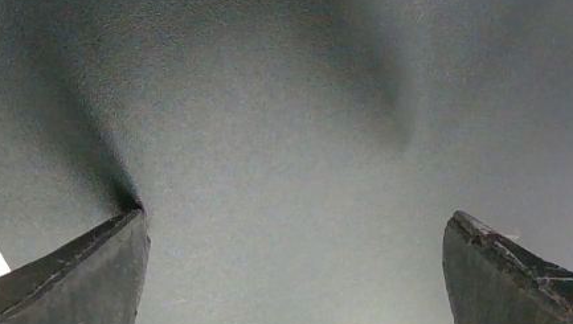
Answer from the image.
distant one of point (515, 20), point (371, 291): Point (371, 291)
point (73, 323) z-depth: 102 millimeters
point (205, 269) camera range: 172 millimeters
